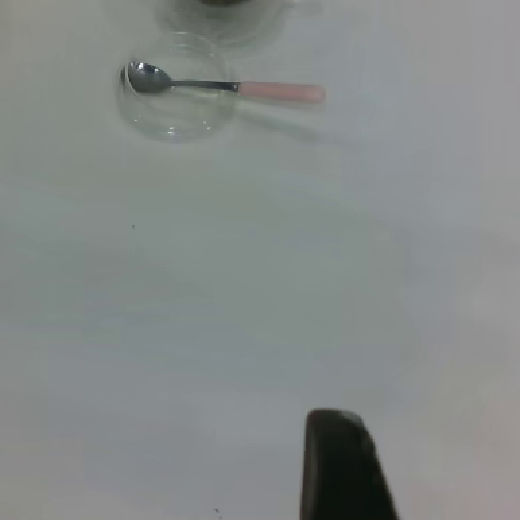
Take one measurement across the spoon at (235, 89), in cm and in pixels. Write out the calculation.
Real span ~ 14.1 cm
Opposite edges: (127, 75), (321, 101)
Span in pixels = sqrt((321 - 127)**2 + (101 - 75)**2) = 196 px
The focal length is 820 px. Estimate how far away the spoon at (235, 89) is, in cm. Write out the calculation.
Depth = focal length * real span / span in pixels = 820 * 14.1 / 196 = 59.0 cm
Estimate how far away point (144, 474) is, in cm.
46.2
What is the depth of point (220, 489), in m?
0.459
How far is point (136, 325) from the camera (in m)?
0.507
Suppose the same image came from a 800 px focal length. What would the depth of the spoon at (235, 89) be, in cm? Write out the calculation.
Depth = focal length * real span / span in pixels = 800 * 14.1 / 196 = 57.6 cm
